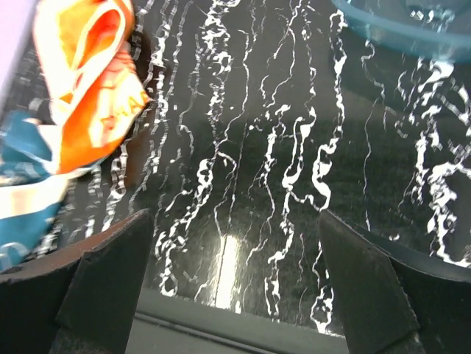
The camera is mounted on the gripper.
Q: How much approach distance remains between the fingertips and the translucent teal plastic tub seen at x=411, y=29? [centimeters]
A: roughly 26.8 centimeters
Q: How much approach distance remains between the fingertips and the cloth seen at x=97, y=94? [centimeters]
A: roughly 33.2 centimeters
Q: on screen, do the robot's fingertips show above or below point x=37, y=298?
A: above
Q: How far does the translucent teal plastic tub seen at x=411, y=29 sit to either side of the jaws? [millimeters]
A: right: 206 millimeters
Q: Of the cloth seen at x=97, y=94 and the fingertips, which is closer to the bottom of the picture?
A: the fingertips
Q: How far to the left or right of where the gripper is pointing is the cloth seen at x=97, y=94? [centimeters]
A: left: 22.9 centimeters
